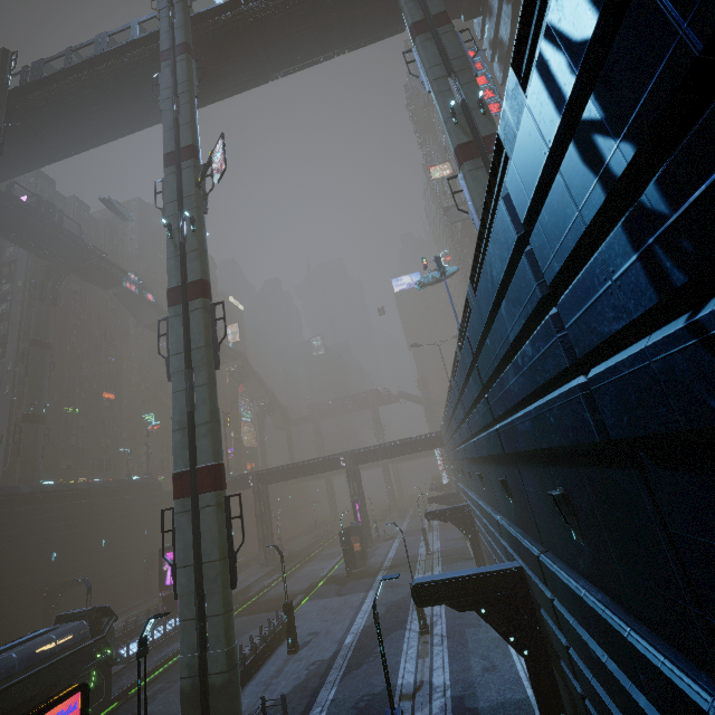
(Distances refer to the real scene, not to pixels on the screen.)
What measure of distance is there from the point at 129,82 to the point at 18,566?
42197 millimetres

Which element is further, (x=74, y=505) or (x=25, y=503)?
(x=74, y=505)

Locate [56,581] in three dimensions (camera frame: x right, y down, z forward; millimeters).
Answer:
(-28687, 21342, 34062)

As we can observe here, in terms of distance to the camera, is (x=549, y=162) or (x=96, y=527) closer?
(x=549, y=162)

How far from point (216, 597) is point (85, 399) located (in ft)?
180

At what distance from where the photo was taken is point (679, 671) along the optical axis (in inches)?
149

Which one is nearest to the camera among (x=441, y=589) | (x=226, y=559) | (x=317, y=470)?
(x=441, y=589)

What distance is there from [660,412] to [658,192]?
1.70 m

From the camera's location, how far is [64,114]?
1166 inches

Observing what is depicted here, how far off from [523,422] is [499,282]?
2.82m

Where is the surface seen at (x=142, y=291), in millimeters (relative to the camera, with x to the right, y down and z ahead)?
(-31469, -9727, 52312)

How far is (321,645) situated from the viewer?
20.5m

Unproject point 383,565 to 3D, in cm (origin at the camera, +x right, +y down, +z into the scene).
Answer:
(258, 2045, 3509)

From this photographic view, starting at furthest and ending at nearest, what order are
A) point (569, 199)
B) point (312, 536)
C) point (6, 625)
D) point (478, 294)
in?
point (312, 536) > point (6, 625) > point (478, 294) > point (569, 199)

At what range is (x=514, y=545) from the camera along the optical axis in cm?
1178

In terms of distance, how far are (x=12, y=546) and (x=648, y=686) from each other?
148 feet

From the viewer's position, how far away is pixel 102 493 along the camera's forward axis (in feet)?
136

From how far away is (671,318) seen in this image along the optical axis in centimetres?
283

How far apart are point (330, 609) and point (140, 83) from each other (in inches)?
1700

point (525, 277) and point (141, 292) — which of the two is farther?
point (141, 292)

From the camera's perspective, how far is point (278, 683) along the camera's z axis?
56.9 ft

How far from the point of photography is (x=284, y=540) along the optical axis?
69.9 m

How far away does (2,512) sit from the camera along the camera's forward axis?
103 ft
